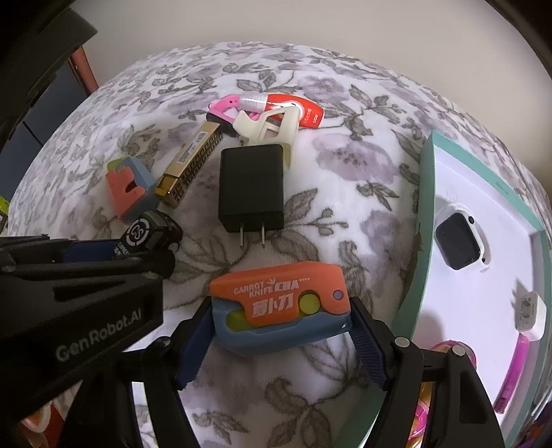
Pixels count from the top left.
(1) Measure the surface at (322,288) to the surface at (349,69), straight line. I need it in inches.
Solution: Around 14 inches.
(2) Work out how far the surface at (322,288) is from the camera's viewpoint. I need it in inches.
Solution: Around 4 inches.
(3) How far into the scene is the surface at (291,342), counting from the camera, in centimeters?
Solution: Around 10 centimeters.
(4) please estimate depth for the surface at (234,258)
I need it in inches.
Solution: Around 5 inches.
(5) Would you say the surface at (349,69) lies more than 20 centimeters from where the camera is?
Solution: Yes.
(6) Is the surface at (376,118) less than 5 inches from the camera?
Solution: No.
